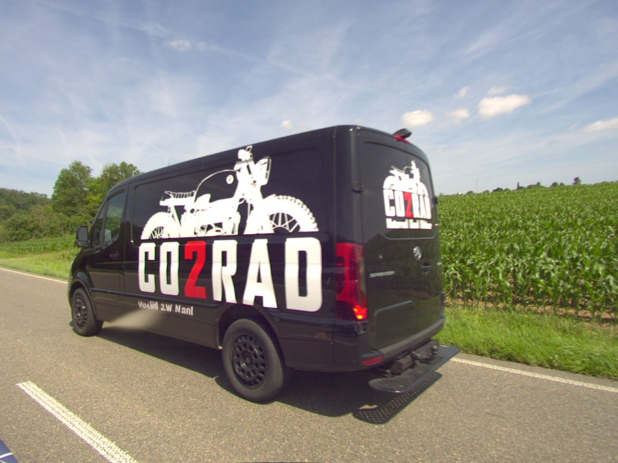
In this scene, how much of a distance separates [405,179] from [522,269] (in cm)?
87

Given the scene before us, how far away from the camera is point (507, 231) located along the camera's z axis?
7.22 ft

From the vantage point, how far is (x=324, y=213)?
9.83 ft

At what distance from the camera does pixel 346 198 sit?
2919 mm

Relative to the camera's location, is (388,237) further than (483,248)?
Yes

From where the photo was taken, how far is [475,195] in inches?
93.4

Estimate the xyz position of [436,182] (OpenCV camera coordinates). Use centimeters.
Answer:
(79, -30, 247)

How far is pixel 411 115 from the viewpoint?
8.27 feet

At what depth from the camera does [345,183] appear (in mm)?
2916

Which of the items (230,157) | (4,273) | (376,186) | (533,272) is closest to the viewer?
(533,272)

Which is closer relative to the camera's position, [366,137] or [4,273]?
[366,137]

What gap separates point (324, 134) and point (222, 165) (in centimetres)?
118

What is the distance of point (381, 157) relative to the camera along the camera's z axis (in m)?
2.73

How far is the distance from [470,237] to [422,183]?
0.44 meters

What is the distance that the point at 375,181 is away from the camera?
2.76m

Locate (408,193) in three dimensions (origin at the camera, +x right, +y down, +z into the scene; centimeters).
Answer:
(65, -25, 261)

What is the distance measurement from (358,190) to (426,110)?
69 centimetres

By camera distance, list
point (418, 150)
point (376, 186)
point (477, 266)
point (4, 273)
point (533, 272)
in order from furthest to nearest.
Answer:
point (4, 273) → point (376, 186) → point (418, 150) → point (477, 266) → point (533, 272)

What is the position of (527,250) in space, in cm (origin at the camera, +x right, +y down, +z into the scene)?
(118, 10, 219)

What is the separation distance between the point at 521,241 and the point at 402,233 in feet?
2.17

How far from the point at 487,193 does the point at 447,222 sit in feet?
0.95

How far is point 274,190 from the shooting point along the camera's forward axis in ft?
10.9
